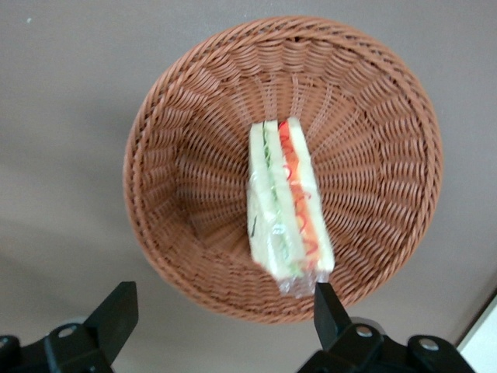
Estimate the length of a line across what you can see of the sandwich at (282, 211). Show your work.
Real span ≈ 16.0 cm
Edge pixels: (261, 122), (302, 296)
Span in pixels = sqrt((302 - 261)^2 + (296 - 122)^2) = 179 px
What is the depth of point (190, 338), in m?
0.391
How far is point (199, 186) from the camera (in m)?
0.319
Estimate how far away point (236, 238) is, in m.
0.338
